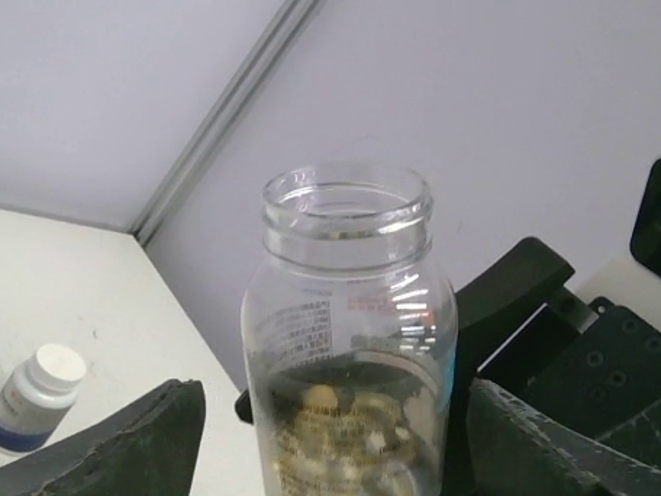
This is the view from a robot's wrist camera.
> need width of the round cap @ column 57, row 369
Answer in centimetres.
3.8 cm
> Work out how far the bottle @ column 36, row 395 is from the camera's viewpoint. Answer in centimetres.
41.9 cm
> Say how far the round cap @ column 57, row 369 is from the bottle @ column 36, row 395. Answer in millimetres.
24 mm
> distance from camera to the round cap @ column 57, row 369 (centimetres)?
42.3 cm
